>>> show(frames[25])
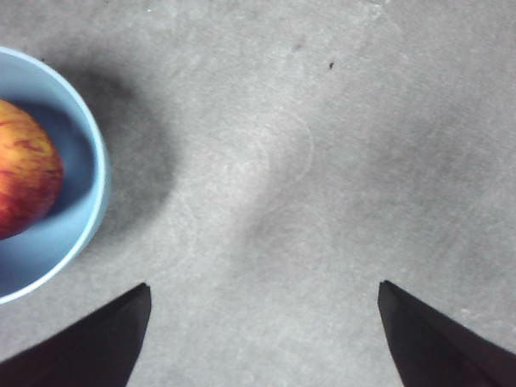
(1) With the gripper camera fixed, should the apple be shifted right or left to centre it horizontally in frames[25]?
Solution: right
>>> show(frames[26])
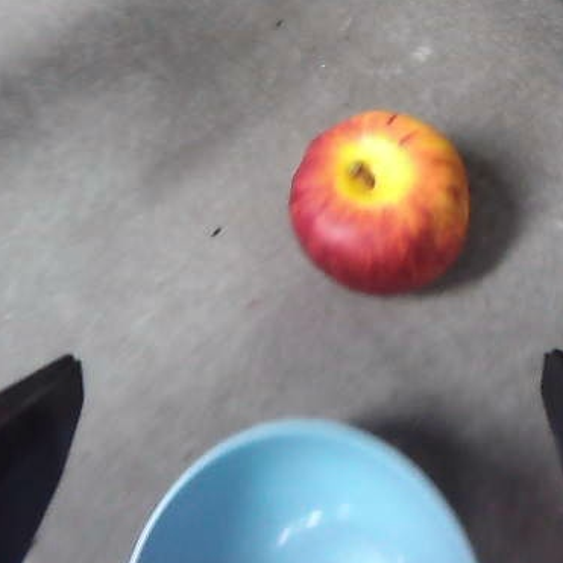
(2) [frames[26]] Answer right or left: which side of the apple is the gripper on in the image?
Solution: left
